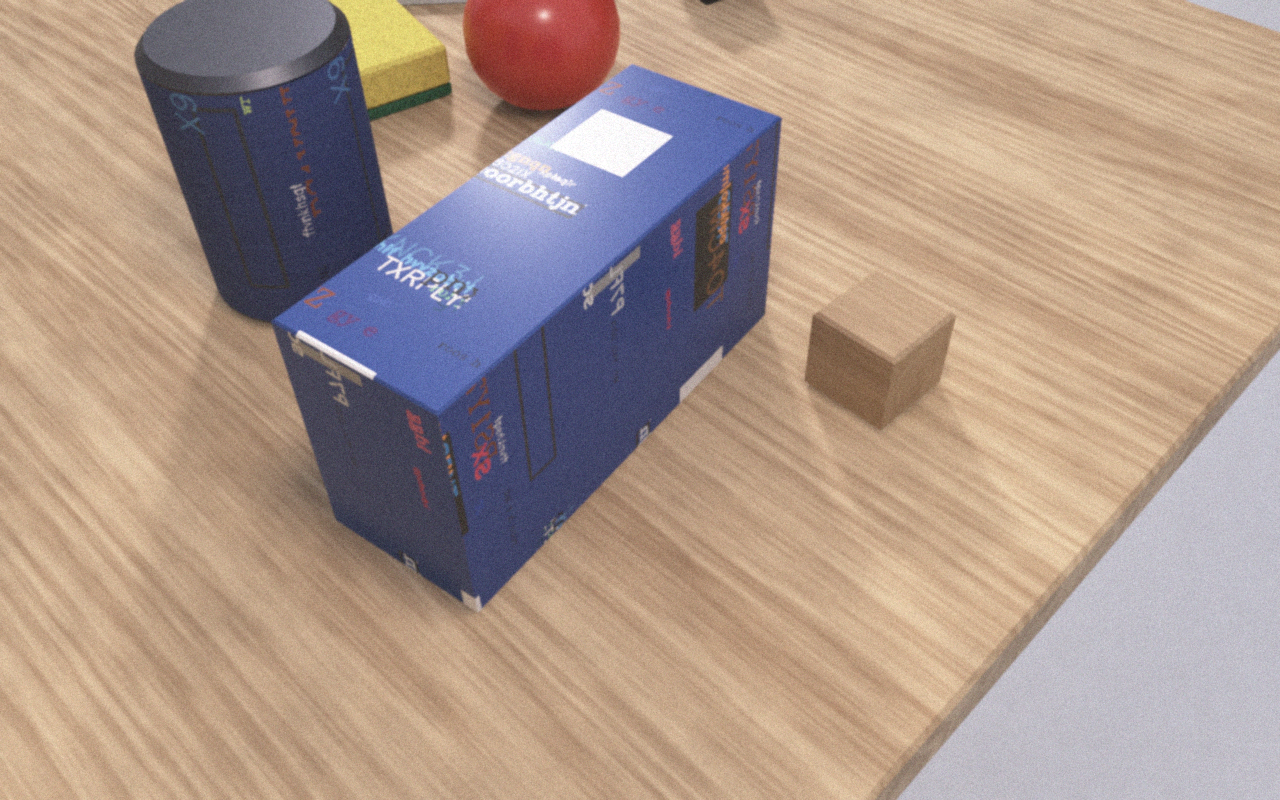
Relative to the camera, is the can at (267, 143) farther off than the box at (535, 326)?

yes

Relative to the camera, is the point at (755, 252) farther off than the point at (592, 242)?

yes

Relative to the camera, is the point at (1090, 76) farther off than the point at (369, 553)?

yes

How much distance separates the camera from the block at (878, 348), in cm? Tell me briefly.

The block at (878, 348) is at a depth of 38.8 cm.

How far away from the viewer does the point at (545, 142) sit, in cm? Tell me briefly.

The distance from the camera to the point at (545, 142) is 38.0 cm.

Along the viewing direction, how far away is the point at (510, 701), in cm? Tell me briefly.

From the lens, the point at (510, 701) is about 33.6 cm away.

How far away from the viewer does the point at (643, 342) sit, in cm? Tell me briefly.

In camera coordinates, the point at (643, 342) has a depth of 37.4 cm.

